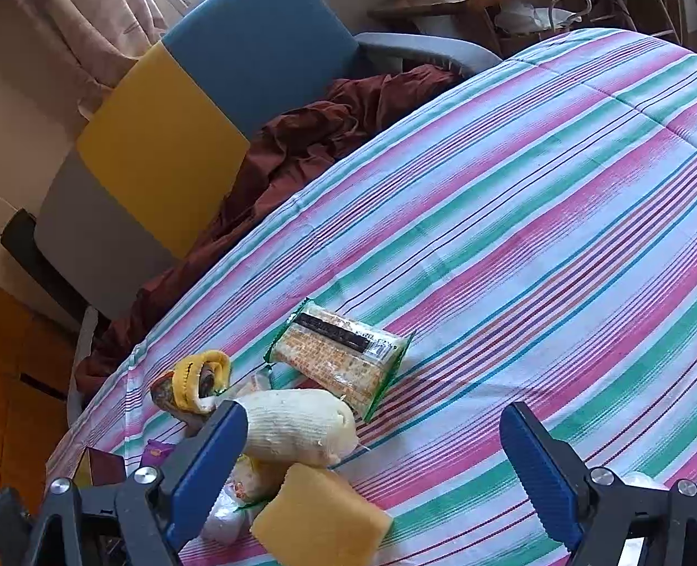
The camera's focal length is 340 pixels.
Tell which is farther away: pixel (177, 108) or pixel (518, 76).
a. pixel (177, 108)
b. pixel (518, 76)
a. pixel (177, 108)

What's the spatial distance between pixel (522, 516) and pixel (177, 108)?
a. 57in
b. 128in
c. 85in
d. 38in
d. 38in

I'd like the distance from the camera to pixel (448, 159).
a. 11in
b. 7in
a. 11in

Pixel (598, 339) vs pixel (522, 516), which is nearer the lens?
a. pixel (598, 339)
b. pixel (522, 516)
b. pixel (522, 516)

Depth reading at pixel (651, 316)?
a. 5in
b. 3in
a. 5in

